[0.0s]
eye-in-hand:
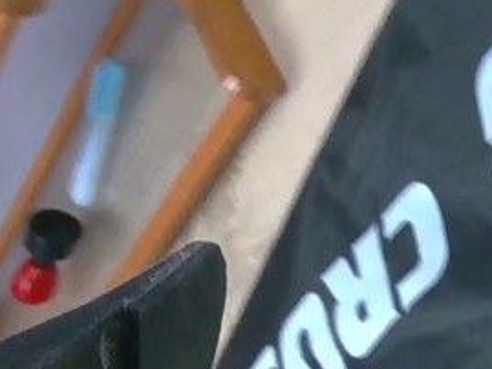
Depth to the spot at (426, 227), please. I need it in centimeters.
Estimated at 37.3 centimeters.

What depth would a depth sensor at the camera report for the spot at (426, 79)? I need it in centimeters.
Around 38.0 centimeters.

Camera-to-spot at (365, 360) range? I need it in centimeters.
It's about 39.6 centimeters away.

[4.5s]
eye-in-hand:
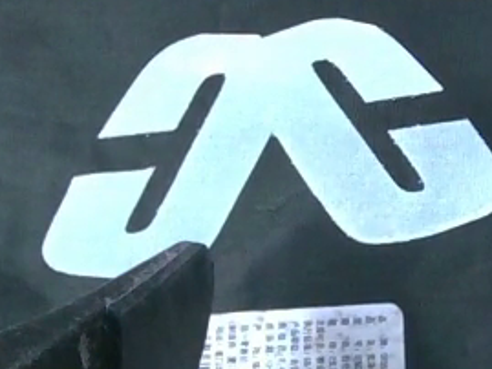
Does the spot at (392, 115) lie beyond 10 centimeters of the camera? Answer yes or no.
Yes.

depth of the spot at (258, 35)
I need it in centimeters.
It's 21.7 centimeters away.

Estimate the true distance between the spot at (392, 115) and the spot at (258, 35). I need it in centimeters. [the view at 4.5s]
Approximately 4.4 centimeters.

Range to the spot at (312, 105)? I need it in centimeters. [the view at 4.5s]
20.4 centimeters, roughly.

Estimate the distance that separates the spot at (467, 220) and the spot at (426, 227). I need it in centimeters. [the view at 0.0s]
I get 2.4 centimeters.

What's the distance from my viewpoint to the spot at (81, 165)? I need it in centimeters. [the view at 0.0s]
Depth: 66.1 centimeters.

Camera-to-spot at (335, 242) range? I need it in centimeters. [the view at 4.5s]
18.9 centimeters or so.

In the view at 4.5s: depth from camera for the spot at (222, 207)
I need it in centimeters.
Somewhere near 20.0 centimeters.

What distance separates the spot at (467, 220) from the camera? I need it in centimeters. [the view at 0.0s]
Somewhere near 35.5 centimeters.

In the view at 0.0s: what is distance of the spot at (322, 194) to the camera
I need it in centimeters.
That's 43.5 centimeters.

